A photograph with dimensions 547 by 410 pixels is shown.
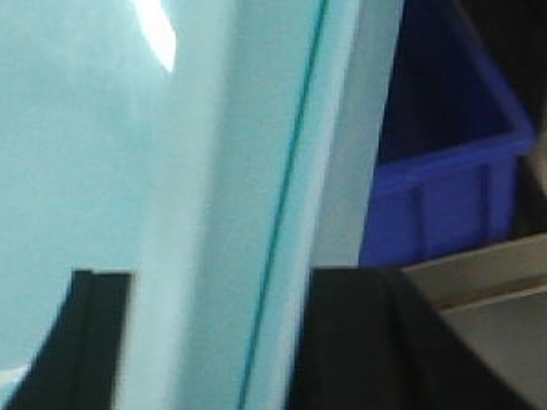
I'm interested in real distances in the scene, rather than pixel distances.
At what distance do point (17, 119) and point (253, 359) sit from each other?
133 mm

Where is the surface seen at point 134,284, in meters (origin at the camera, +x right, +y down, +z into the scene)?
(-0.015, 0.008, 0.096)

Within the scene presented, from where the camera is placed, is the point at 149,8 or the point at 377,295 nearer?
the point at 377,295

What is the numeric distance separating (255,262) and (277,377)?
12mm

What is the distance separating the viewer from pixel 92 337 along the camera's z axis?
95mm

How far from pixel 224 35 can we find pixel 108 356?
1.37 inches

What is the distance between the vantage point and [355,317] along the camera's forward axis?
0.101 metres

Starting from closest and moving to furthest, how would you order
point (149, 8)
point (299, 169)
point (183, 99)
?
point (183, 99) < point (299, 169) < point (149, 8)

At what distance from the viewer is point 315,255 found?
0.355 feet

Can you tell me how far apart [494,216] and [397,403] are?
0.949m

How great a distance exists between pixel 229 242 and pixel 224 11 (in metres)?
0.022

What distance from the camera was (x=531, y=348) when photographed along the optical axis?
1133 millimetres

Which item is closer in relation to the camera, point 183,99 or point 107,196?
point 183,99

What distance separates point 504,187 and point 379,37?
82.5 cm

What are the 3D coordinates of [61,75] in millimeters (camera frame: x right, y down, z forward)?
(-50, -30, 208)

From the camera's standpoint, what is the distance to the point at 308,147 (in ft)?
0.346

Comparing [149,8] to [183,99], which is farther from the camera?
[149,8]

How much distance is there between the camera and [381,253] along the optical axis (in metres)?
1.031

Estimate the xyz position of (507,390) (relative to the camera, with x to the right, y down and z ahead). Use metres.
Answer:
(0.021, 0.017, 0.087)

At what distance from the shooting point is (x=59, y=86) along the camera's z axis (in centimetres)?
20.8

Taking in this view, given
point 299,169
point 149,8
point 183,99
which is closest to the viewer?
point 183,99

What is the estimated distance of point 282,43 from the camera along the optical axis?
0.311 feet

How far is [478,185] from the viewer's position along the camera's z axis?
961 mm
